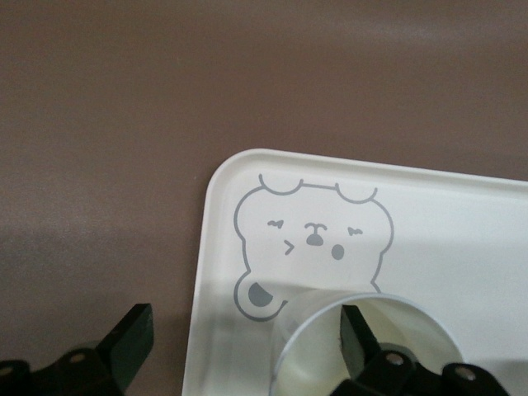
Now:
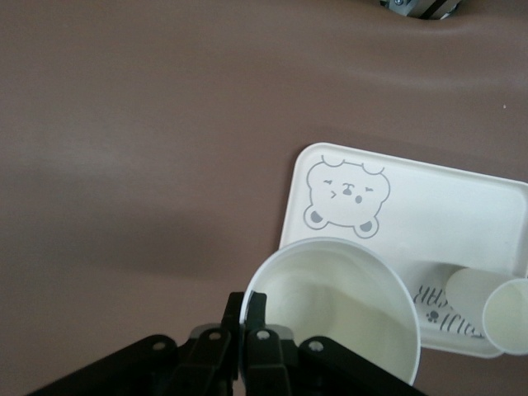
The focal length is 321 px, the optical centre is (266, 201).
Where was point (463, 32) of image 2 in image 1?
out of view
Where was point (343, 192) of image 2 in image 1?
[307, 241]
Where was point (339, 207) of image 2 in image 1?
[303, 271]
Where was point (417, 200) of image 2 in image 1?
[447, 244]
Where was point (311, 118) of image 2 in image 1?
[234, 111]
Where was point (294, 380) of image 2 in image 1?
on the gripper
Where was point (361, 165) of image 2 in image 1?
[335, 187]
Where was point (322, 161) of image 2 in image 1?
[262, 185]
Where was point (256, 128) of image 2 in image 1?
[134, 135]
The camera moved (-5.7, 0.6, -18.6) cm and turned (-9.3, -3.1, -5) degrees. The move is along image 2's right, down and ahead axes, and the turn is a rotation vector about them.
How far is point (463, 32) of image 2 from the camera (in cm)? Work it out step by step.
Match in image 1: out of view, so can't triangulate
Estimated depth ≈ 38.4 cm
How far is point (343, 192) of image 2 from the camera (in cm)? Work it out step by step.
Match in image 1: (307, 241)
Lens distortion: small
Without the rotation = (307, 241) rotated by (9.3, 3.1, 5) degrees = (323, 193)
Parallax in x = 323 − 343 = -20 px
Pixels from centre = 323 − 266 = 57 px
Depth = (focal length × move right − pixels from centre × move ahead) / parallax = (321 × (-5.7) − 57 × (-18.6)) / (-20) = (-1829.7 − (-1060.2)) / (-20) = -769.5 / (-20) = 38.5 cm
